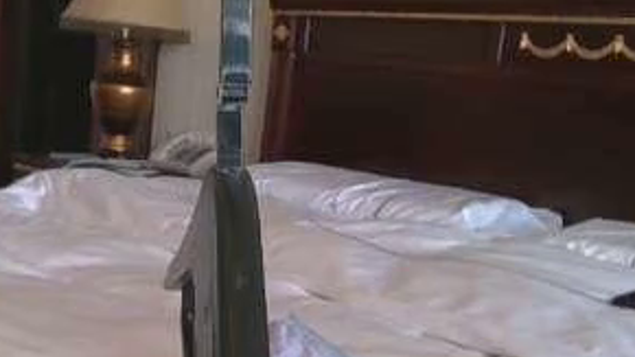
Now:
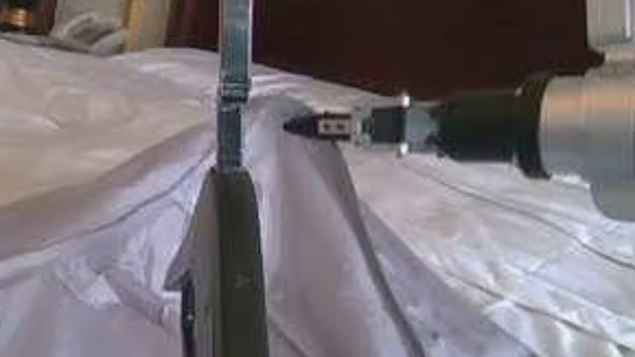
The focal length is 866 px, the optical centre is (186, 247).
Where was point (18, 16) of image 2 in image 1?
[117, 142]
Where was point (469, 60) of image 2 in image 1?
[573, 151]
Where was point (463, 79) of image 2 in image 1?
[569, 171]
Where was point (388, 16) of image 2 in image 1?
[484, 114]
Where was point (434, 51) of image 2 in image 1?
[536, 145]
